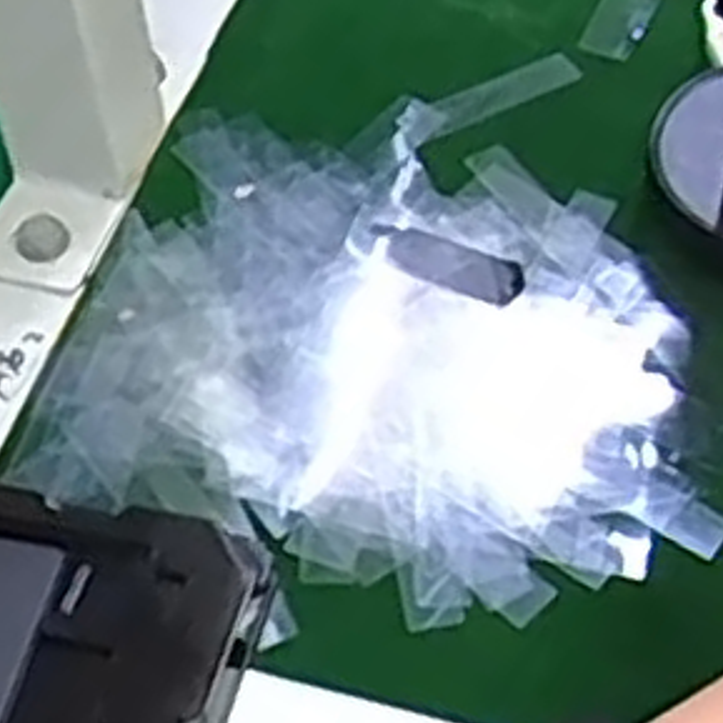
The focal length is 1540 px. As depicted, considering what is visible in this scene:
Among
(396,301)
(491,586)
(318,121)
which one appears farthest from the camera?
(318,121)

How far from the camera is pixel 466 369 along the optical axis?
48.5 centimetres

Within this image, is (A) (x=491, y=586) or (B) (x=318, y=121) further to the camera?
(B) (x=318, y=121)

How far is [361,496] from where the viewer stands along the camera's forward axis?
1.501ft

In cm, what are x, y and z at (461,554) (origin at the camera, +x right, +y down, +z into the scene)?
(2.9, 5.5, 44.4)

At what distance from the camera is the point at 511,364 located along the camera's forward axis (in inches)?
19.16

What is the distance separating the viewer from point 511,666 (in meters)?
0.423

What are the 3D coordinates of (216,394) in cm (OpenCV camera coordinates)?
(-4.5, 1.0, 48.3)

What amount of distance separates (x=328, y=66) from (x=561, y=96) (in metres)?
0.092

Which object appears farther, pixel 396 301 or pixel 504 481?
pixel 396 301

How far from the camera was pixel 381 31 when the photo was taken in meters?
0.607

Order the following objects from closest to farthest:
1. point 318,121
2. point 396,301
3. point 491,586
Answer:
point 491,586, point 396,301, point 318,121

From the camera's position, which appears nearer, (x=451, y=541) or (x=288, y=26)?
(x=451, y=541)

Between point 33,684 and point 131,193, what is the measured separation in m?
0.184

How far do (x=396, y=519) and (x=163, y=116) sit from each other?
0.185 m

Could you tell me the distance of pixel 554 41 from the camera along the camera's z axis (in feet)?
1.959

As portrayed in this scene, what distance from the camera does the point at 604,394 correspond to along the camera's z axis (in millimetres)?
477

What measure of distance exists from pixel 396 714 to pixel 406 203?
192mm

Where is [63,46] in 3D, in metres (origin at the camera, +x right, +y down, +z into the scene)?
(-0.092, -0.098, 0.484)

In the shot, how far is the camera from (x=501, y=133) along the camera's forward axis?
561 mm

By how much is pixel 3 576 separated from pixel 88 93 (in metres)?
0.159

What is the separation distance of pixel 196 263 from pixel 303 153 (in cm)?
6.5

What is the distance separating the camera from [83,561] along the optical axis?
0.436 metres
